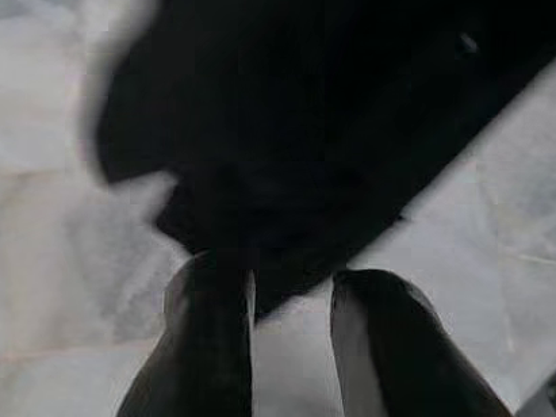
For this image, is the camera closer to the point at 6,238 or not, when compared with the point at 89,42? Answer: yes
What's the depth to the point at 35,46 in centimetres? Tell me briefly. Answer: It's roughly 81.8 cm from the lens.
Say the depth of the point at 142,312. In centimetres, please. Tell me briefly. Answer: The camera is 71.3 cm from the point at 142,312.
From the camera, how far is the point at 62,7 in centimetres? Tell me briefly. Answer: It's 84.6 cm away.
